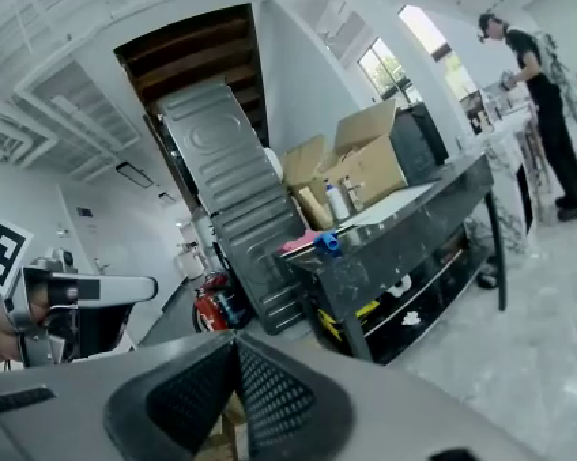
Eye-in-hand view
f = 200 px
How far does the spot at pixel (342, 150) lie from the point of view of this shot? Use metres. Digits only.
1.49
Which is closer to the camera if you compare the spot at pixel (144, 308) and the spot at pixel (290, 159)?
spot at pixel (290, 159)
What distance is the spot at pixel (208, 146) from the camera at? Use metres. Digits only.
1.08
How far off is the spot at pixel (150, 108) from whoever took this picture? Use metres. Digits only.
1.48
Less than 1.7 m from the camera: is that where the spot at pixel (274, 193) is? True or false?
True
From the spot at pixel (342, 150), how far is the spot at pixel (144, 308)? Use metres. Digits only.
2.92
